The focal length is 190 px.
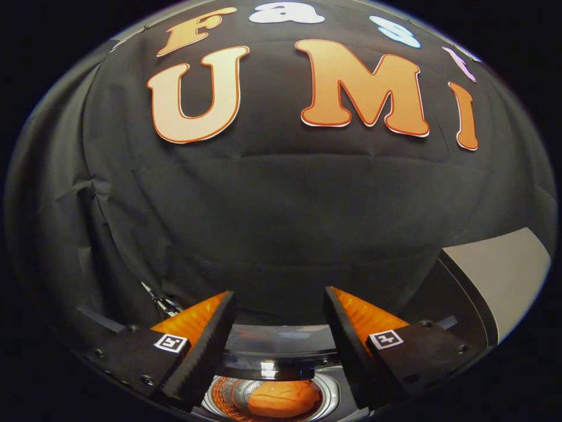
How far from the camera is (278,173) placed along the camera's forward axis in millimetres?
483

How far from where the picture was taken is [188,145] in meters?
0.46

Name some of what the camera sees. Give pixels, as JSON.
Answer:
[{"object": "pale panel", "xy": [510, 275]}, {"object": "orange garment", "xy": [284, 397]}, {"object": "metal drum", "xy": [225, 395]}, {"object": "dark lid", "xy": [275, 351]}, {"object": "washing machine", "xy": [330, 383]}]

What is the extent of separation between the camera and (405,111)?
1.225ft

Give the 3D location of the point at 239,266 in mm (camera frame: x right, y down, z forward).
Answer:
(-147, 225, 646)

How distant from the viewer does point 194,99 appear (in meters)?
0.39

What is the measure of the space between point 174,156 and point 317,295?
768 mm

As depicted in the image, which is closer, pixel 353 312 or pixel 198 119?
pixel 353 312

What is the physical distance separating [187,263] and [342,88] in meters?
0.85

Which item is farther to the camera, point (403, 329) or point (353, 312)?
point (353, 312)

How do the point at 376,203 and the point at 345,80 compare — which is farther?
the point at 376,203

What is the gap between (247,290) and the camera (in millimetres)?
709

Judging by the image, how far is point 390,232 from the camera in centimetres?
54.7

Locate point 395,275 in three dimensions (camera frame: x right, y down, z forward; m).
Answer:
(0.466, 0.292, 0.637)

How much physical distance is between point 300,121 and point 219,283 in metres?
0.72

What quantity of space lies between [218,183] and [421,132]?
0.61 m

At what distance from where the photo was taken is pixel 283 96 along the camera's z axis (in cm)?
38.7

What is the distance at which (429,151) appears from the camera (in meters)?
0.42
